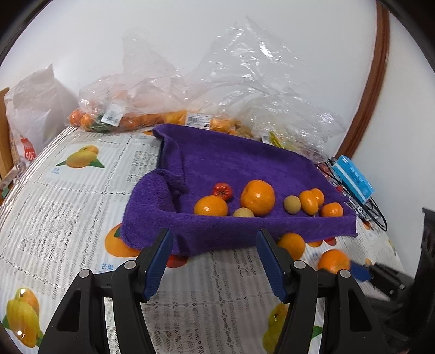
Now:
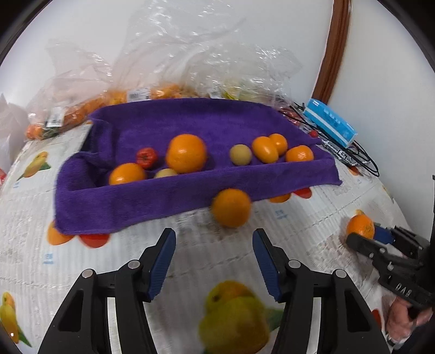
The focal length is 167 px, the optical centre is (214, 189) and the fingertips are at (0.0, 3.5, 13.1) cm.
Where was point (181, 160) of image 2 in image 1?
[258, 203]
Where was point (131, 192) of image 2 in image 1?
[224, 226]
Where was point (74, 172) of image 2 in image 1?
[160, 190]
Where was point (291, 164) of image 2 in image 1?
[330, 219]
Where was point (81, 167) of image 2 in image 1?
[164, 186]
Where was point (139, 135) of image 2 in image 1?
[203, 164]
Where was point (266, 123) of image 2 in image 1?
[304, 174]
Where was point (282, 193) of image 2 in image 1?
[317, 239]
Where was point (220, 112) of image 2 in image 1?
[268, 157]
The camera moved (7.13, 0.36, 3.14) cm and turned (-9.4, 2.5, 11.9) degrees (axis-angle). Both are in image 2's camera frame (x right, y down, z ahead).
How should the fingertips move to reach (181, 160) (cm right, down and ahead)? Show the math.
In image 1: (258, 203)
Lens distortion: small
Corrected for the turn = (258, 203) rotated by (9.4, -2.5, -11.9) degrees = (250, 167)
Parallax in x = 250 − 181 = 69 px
Pixels from centre = 250 − 214 = 36 px
Depth = (focal length × move right − pixels from centre × move ahead) / parallax = (167 × 7.13 − 36 × 3.14) / 69 = (1190.71 − 113.04) / 69 = 1077.67 / 69 = 15.6 cm
Right of the camera = (x − centre x) × depth / focal length = (181 − 214) × 15.6 / 167 = -3.1 cm
Down from the camera = (y − centre y) × depth / focal length = (160 − 189) × 15.6 / 167 = -2.7 cm
From the fingertips = (right, down, depth) − fingertips = (-3.1, -2.7, 15.6) − (0.0, 3.5, 13.1) = (-3.1, -6.2, 2.5) cm
If I closed now, would that point be between the fingertips? no
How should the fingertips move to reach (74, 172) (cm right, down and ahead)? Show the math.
In image 1: (160, 190)
Lens distortion: too large to triangulate
Depth ≈ 11.4 cm
Right of the camera ≈ -12.9 cm
Down from the camera ≈ -1.5 cm
From the fingertips = (right, down, depth) − fingertips = (-12.9, -1.5, 11.4) − (0.0, 3.5, 13.1) = (-12.9, -5.0, -1.7) cm
If I closed now, would that point be between the fingertips? no
